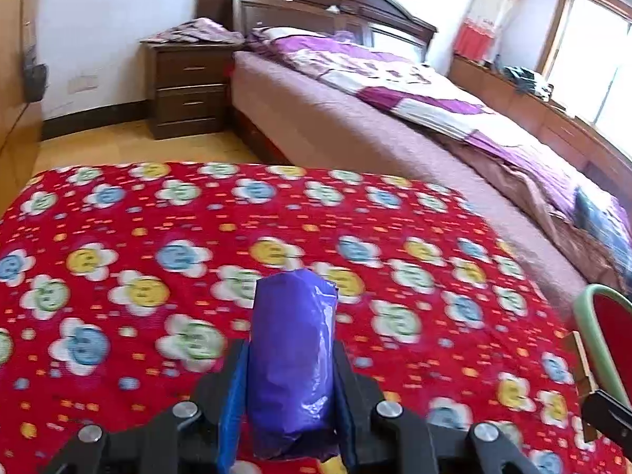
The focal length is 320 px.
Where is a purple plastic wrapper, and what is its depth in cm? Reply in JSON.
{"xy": [293, 320], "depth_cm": 11.0}
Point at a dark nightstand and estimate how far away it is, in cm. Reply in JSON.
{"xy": [185, 76], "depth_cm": 134.3}
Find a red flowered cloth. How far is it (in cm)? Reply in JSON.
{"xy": [109, 289], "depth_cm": 19.8}
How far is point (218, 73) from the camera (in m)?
1.418
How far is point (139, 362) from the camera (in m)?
0.169
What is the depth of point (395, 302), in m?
0.242
